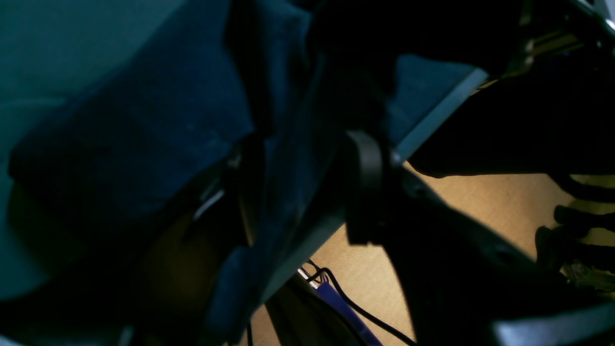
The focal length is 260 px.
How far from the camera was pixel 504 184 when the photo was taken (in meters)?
1.31

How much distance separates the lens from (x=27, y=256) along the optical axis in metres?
0.14

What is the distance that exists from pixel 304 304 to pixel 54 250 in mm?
222

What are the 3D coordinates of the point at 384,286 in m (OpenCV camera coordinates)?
(0.284, 0.441, 1.037)

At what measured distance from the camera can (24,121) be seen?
0.14 metres

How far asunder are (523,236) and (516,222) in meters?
0.09

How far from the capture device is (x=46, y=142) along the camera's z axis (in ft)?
0.46

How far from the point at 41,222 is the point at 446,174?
1132 mm

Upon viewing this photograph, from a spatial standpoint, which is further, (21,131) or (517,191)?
(517,191)

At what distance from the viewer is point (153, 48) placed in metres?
0.16

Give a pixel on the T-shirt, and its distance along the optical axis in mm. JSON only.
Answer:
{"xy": [143, 143], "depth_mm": 151}

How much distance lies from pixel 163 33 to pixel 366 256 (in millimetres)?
994

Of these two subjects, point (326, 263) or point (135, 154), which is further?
point (326, 263)

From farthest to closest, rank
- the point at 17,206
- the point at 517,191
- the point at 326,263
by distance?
the point at 517,191
the point at 326,263
the point at 17,206

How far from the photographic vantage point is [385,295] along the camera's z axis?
3.404ft

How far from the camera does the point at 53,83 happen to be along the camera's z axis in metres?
0.14

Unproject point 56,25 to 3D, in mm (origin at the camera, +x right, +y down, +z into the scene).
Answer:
(-146, -86, 145)

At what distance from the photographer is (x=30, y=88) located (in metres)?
0.14
